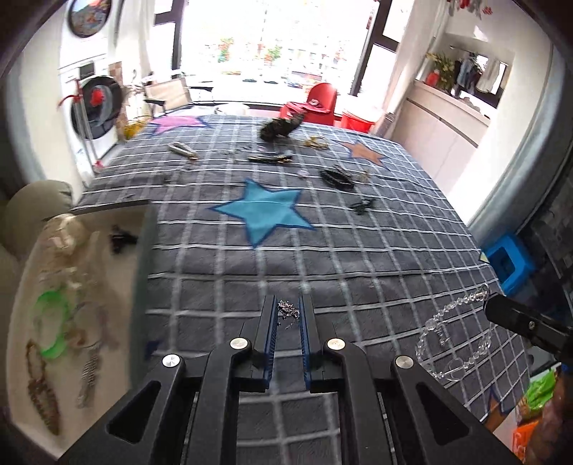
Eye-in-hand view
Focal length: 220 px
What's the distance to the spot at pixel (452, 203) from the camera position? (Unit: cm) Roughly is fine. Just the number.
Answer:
115
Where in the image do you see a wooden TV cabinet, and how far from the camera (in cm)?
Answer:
not found
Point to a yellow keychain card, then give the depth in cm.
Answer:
can't see any yellow keychain card
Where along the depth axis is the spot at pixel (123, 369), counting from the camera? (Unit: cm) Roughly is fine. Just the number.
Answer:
13
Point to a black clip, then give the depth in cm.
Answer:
(362, 206), 33 centimetres
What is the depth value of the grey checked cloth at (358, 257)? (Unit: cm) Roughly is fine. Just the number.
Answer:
26
